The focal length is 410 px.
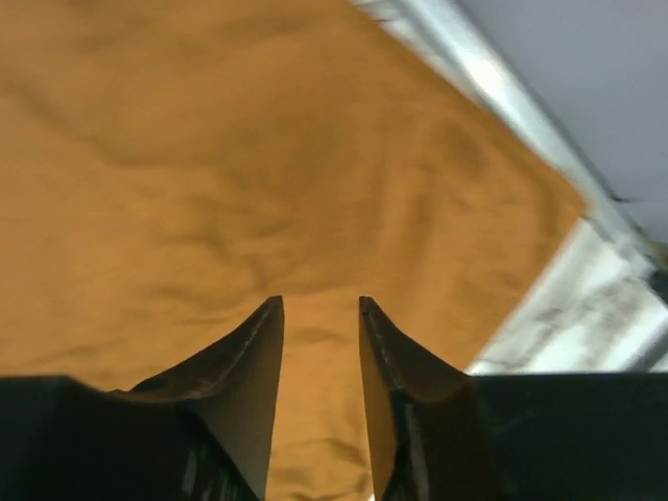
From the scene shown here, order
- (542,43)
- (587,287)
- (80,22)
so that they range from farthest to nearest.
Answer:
(587,287) > (542,43) > (80,22)

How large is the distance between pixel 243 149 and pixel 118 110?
5.6cm

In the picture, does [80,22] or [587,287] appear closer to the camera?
[80,22]

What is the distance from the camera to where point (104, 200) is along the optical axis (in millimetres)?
190

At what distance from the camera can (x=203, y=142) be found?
0.190 m

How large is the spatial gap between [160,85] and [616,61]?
21.6cm

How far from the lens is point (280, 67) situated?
18.6 centimetres

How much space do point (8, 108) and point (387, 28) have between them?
0.170 m

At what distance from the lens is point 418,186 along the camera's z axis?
21.4 cm

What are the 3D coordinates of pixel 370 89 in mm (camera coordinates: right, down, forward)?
(16, -78, 196)

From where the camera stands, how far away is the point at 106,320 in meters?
0.207

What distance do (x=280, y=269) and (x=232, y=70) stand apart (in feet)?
0.321

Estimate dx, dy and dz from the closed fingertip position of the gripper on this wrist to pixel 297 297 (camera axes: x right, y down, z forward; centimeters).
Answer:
(-1.5, 0.5, 7.3)

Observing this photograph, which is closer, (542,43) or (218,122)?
(218,122)

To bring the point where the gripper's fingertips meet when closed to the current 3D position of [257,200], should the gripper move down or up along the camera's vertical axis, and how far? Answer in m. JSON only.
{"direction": "up", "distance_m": 0.045}

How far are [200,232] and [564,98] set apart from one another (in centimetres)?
22.1

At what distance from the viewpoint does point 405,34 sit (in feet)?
0.628

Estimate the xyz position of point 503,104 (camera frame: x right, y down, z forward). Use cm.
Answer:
(9.3, -8.2, 22.6)

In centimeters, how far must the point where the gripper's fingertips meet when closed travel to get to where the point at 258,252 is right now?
7.3

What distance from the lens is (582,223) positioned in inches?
9.39

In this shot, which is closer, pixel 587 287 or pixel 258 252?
pixel 258 252

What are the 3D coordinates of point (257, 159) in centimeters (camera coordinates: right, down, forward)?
(-3.8, -4.5, 19.6)

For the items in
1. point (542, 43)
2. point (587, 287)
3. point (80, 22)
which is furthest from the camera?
point (587, 287)

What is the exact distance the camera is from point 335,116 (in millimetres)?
197

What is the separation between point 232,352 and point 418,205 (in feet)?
0.487

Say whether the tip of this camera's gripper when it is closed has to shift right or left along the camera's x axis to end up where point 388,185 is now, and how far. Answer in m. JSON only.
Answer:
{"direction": "right", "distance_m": 0.033}

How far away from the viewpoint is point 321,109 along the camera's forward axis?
0.638ft
